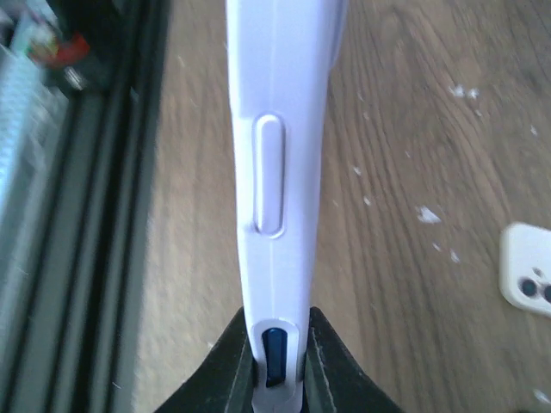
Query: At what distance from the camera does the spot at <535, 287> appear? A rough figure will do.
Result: 28 centimeters
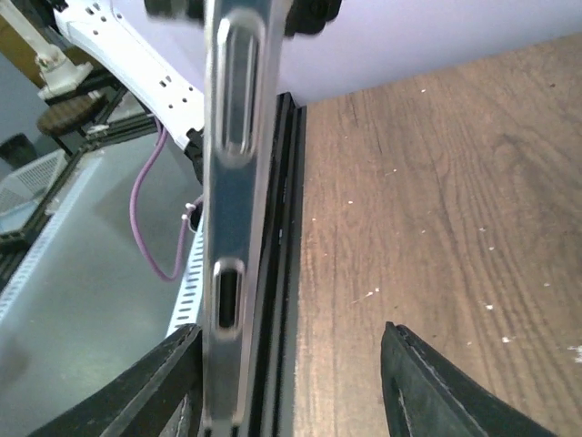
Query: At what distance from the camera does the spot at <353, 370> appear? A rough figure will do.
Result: 35 centimeters
